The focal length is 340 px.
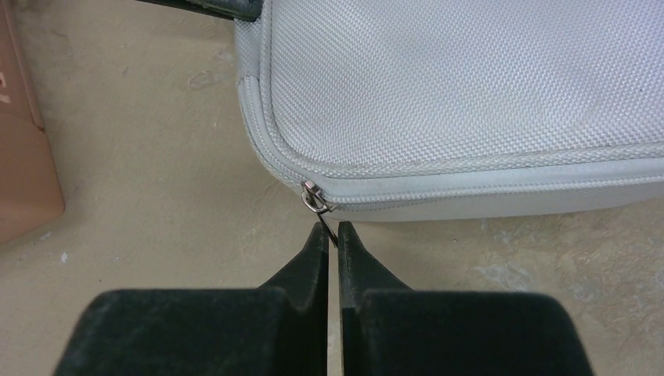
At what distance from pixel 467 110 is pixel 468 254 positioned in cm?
10.5

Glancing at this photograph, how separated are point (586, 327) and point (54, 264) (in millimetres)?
326

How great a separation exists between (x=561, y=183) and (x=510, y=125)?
0.082 feet

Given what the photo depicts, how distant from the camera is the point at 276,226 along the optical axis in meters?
0.21

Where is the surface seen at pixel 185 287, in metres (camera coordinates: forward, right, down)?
(0.210, -0.095, 0.058)

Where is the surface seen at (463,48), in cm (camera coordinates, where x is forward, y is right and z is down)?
(12.3, 4.6, -5.3)

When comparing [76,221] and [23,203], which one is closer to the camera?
[23,203]

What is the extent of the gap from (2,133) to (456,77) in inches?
10.51

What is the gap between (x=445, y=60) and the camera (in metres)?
0.12

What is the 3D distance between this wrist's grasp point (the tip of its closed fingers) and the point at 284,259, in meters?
0.07

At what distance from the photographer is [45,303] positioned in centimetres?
21.8

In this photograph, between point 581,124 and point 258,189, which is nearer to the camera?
point 581,124

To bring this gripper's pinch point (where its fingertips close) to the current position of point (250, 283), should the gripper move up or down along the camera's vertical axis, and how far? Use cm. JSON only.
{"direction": "down", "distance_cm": 3.9}

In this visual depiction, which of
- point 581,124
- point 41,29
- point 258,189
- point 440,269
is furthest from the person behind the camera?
point 41,29

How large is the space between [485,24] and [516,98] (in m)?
0.03

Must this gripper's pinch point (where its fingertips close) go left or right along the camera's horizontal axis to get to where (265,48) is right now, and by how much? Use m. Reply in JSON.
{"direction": "left", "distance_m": 0.027}

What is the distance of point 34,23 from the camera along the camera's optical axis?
266 millimetres

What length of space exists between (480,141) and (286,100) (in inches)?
2.81

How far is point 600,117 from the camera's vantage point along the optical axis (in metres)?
0.11

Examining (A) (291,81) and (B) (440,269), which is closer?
(A) (291,81)

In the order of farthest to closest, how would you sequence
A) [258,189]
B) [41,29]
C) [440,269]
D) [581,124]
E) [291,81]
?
[41,29] > [258,189] > [440,269] > [291,81] > [581,124]

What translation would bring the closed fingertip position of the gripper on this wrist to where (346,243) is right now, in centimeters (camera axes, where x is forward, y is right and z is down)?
(-3.6, 0.4, 0.1)

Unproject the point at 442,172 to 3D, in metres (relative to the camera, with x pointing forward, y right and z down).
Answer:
(0.113, 0.035, -0.007)

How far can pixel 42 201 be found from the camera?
0.21m

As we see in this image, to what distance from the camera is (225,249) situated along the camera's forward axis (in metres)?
0.21

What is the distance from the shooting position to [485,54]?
0.397 ft

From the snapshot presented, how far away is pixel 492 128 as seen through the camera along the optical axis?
114 millimetres
